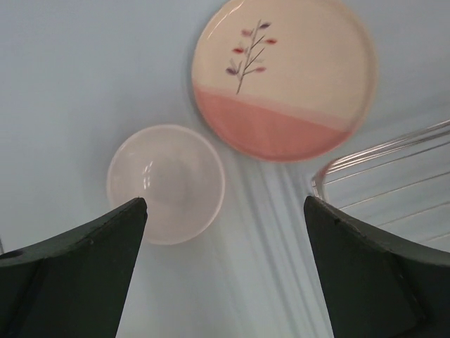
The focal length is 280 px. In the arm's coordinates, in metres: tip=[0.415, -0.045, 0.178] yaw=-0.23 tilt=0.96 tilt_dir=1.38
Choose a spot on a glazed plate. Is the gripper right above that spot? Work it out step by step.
Glazed plate: pixel (281, 70)
Going straight down, the gripper lands at: (235, 197)
Gap right in the image ≈ 0.057 m
Gap up in the image ≈ 0.145 m
Image right, in the arm's axes = (cos(yaw), sin(yaw)) = (cos(-0.23), sin(-0.23)) = (0.974, -0.228)
Image up, in the arm's axes = (-sin(yaw), cos(yaw)) = (0.228, 0.974)
Move = gap right * image right + gap up * image up = 0.057 * (0.974, -0.228) + 0.145 * (0.228, 0.974) = (0.089, 0.128) m
Goal = tip + move = (0.415, -0.045) + (0.089, 0.128) = (0.504, 0.083) m
Distance to move = sqrt(0.089^2 + 0.128^2) = 0.156 m
Lined up (within 0.02 m)? 0.156 >= 0.02, so no
